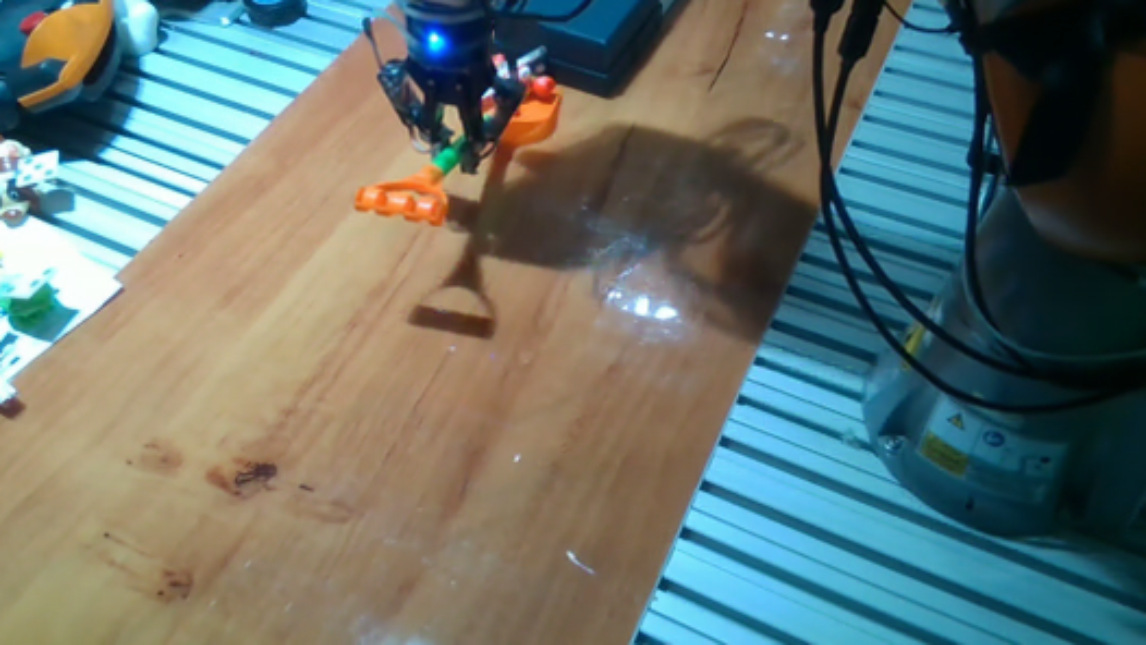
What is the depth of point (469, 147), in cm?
92.7
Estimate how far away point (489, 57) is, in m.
0.864
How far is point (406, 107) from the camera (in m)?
0.917
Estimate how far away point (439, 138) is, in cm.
93.7
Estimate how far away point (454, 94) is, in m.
0.882
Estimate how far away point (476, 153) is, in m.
0.935
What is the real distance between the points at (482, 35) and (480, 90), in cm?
5.6
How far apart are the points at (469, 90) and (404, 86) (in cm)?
7.1
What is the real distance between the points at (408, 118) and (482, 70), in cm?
9.8
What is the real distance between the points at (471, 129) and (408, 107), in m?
0.062
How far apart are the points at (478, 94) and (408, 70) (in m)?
0.067
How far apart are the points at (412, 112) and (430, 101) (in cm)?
3.0
